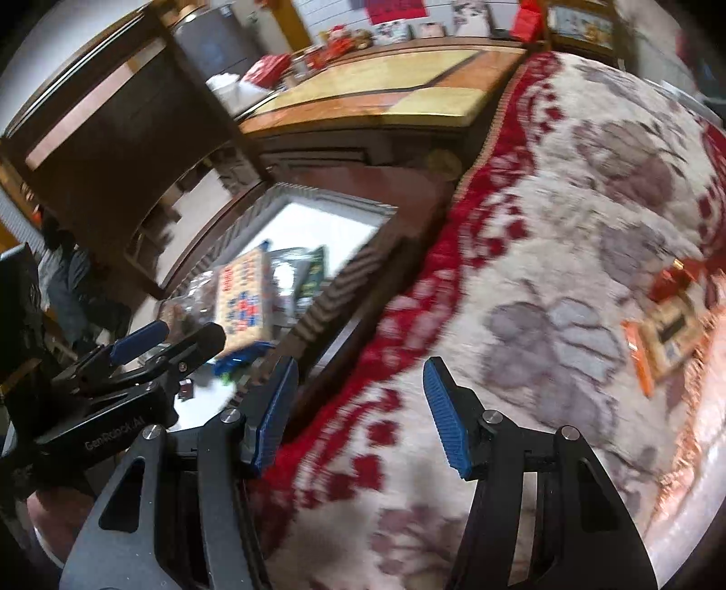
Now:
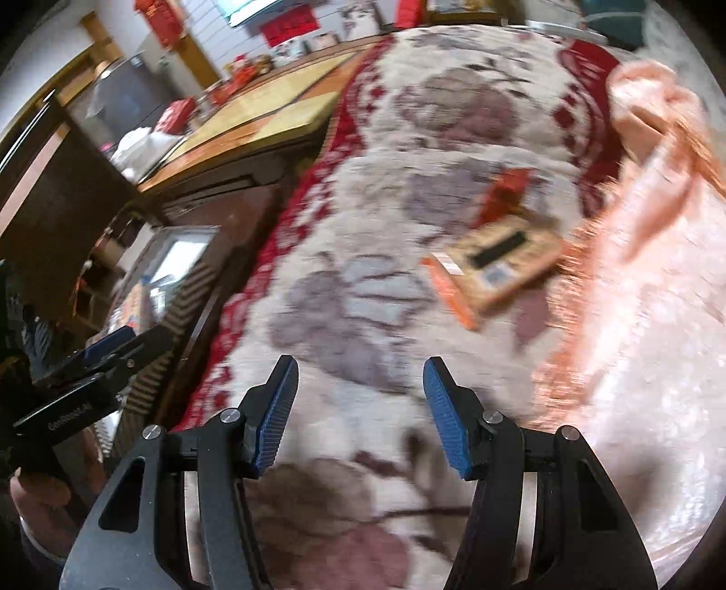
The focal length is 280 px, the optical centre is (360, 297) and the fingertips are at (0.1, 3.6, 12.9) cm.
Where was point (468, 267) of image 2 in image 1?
[657, 340]
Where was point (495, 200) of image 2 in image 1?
[673, 280]
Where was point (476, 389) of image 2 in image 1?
[649, 449]
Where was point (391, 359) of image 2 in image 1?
[607, 418]
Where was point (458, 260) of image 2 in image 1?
[653, 333]
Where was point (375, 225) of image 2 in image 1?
[576, 267]
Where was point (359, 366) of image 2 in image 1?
[582, 421]
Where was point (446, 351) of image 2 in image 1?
[633, 413]
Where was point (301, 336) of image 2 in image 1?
[525, 379]
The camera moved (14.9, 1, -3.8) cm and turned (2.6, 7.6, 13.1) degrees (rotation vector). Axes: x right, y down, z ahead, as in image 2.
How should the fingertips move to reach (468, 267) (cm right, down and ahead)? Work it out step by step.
Match in image 1: (657, 340)
Lens distortion: too large to triangulate
Depth ~ 19.4 cm
Right of the camera ~ 7.9 cm
Down from the camera ~ -2.2 cm
Offset = (right, down, depth) - fingertips = (7.9, -2.2, 19.4) - (0.1, 3.6, 12.9) = (7.8, -5.8, 6.5) cm
Between the fingers? no
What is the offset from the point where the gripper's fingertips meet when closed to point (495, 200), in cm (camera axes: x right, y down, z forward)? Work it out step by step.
Match in image 1: (673, 280)
Lens distortion: too large to triangulate
Depth ~ 20.6 cm
Right of the camera ~ 11.4 cm
Down from the camera ~ -8.2 cm
Offset = (right, down, depth) - fingertips = (11.4, -8.2, 20.6) - (0.1, 3.6, 12.9) = (11.3, -11.8, 7.7) cm
Between the fingers? no
